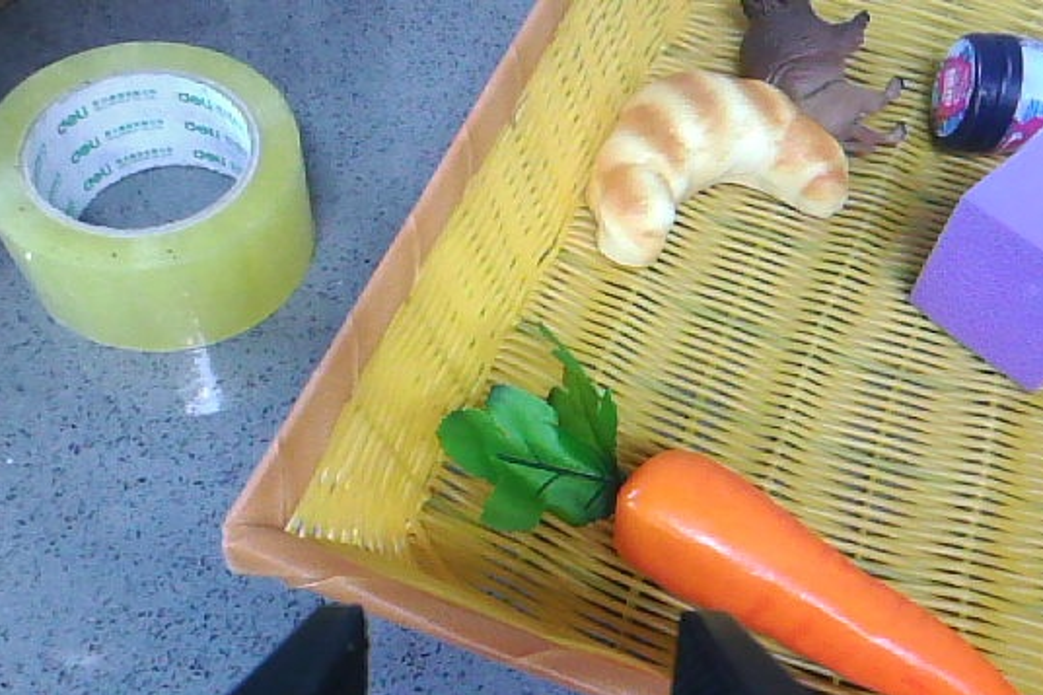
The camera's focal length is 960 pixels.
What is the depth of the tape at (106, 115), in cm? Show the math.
Real span ≈ 12.2 cm
Edges: (117, 44), (168, 350)
Span in pixels = √((168 - 117)² + (350 - 44)²) = 310 px
Distance from the camera = focal length · real span / span in pixels = 960 · 12.2 / 310 = 37.8 cm
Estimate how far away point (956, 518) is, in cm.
33.6
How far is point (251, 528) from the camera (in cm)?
23.8
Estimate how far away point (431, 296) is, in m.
0.303
